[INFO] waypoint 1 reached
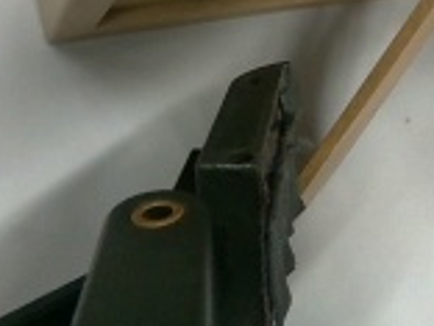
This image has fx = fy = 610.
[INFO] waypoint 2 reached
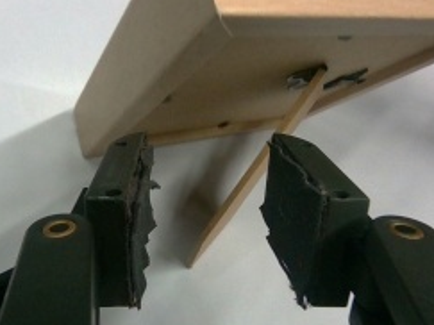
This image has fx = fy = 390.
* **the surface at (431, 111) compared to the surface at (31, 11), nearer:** surface at (31, 11)
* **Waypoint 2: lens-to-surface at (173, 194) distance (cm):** 18
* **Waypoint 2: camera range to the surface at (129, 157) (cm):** 9
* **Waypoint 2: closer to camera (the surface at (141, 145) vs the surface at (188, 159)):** surface at (141, 145)
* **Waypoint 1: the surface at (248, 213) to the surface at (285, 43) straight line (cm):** 9
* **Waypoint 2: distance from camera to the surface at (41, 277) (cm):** 6
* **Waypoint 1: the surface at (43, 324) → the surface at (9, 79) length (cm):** 7
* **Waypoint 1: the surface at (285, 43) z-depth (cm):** 16
